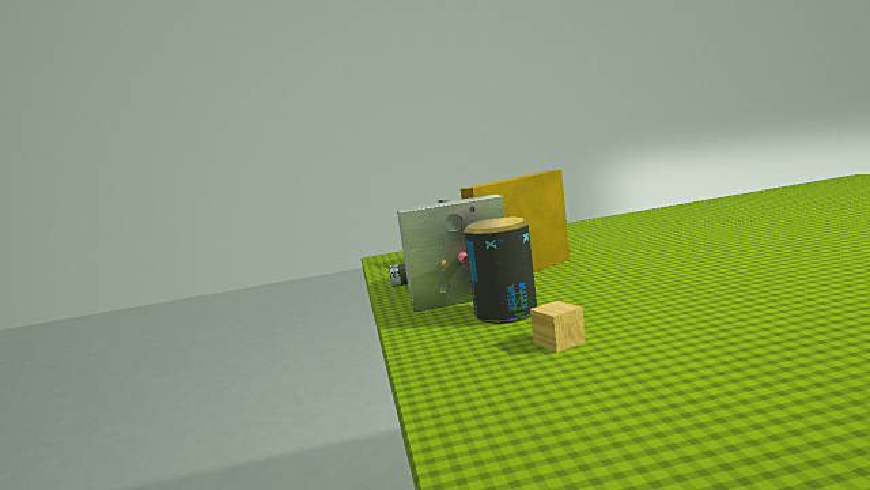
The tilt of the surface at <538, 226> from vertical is 0°.
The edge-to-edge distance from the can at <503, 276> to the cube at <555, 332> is 0.060m.
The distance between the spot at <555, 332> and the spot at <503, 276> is 0.108m.
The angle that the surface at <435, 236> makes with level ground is 90°.
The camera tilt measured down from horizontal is 10°.
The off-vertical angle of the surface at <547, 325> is 0°.
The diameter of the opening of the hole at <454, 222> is 0.023m.
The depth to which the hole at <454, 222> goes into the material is 0.006m.
